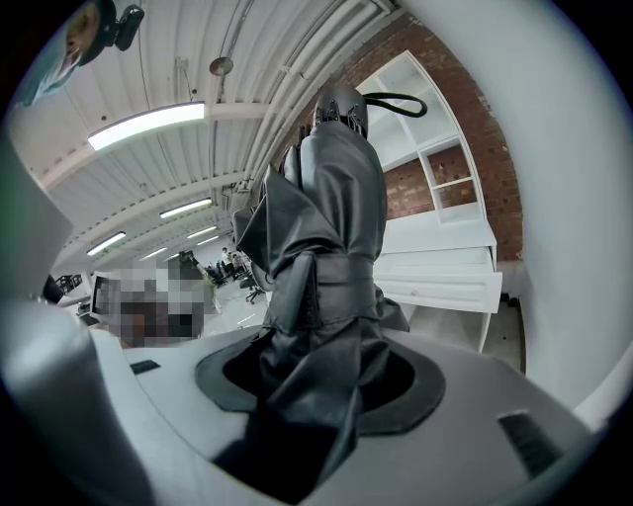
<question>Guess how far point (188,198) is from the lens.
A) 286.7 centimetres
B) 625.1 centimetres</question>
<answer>A</answer>
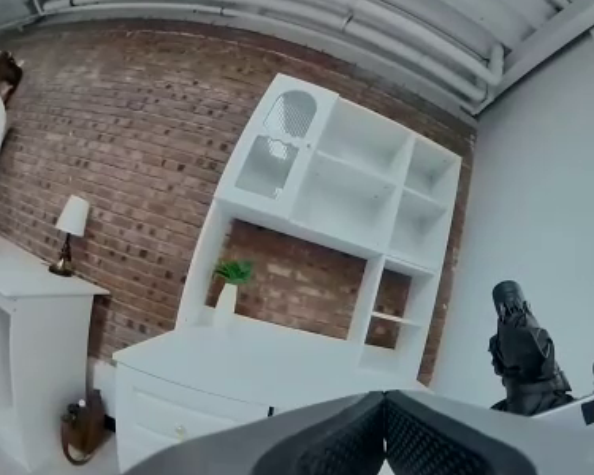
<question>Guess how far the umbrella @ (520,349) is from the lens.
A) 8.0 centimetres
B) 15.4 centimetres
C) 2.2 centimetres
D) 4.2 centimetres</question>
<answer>B</answer>
